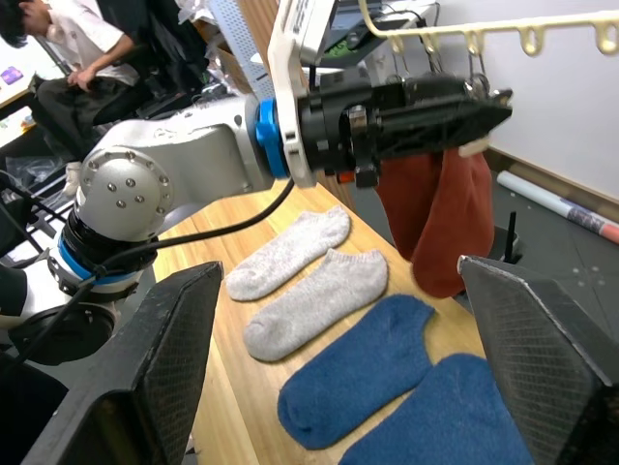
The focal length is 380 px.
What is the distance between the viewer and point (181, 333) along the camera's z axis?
0.073 meters

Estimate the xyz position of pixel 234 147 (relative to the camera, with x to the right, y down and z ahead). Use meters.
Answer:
(-0.043, -0.050, 0.216)

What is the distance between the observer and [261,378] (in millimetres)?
390

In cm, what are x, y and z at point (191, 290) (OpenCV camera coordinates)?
(-2.6, 1.2, 8.2)

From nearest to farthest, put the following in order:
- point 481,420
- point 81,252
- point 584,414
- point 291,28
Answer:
point 584,414 < point 291,28 < point 81,252 < point 481,420

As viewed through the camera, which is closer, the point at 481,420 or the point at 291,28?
the point at 291,28

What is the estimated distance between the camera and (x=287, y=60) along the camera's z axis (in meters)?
0.196

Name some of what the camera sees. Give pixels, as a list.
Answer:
- person (58, 47)

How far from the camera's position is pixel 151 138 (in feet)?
0.692

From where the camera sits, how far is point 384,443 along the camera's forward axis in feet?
0.992

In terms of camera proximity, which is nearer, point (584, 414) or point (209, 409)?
point (584, 414)

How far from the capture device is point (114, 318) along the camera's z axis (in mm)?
290

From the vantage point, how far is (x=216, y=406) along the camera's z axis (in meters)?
0.385

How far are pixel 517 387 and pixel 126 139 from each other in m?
0.215

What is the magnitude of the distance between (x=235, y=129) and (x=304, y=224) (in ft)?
1.057

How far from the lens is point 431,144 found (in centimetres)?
20.3

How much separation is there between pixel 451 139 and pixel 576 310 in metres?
0.149

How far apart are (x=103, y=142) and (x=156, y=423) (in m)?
0.190
